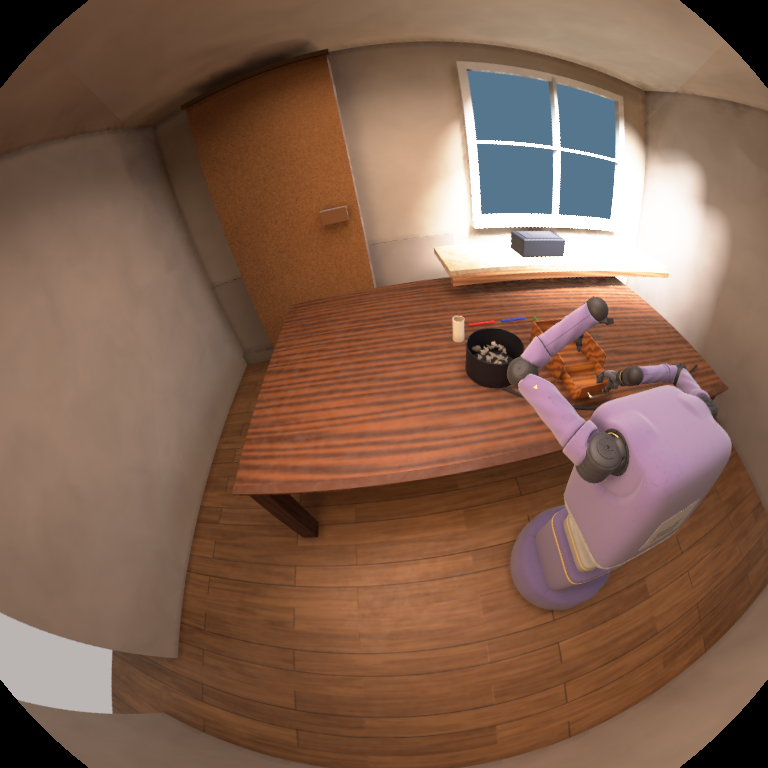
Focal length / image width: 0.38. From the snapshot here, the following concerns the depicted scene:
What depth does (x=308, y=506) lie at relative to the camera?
169.5 cm

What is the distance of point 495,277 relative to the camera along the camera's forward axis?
1.67m

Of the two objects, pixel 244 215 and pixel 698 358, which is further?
pixel 244 215

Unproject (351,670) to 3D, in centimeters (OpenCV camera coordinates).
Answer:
(-16.3, 143.6, 95.4)

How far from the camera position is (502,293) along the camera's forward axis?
1.76m

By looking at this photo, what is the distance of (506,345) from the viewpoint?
4.286 ft

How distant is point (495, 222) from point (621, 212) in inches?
61.15

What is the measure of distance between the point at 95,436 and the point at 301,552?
135.5 centimetres

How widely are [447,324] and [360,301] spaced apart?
667mm

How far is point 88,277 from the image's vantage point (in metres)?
0.96

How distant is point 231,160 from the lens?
136.0cm

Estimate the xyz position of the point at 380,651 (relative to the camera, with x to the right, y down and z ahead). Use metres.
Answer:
(-0.017, 1.334, 1.024)

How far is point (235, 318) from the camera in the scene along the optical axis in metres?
2.58

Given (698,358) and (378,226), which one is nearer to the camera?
(698,358)

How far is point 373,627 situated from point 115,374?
6.548 ft

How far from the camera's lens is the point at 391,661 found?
978 millimetres

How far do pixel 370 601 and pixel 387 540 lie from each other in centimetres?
36.9

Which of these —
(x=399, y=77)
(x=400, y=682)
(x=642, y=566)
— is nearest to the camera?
(x=400, y=682)

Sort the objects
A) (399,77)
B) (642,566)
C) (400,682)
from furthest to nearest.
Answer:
1. (399,77)
2. (642,566)
3. (400,682)

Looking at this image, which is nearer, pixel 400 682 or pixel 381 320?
pixel 400 682

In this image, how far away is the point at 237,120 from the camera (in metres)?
1.16

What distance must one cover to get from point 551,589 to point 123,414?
2.44 m

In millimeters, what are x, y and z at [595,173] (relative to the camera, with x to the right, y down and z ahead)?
(1926, -1916, 1662)
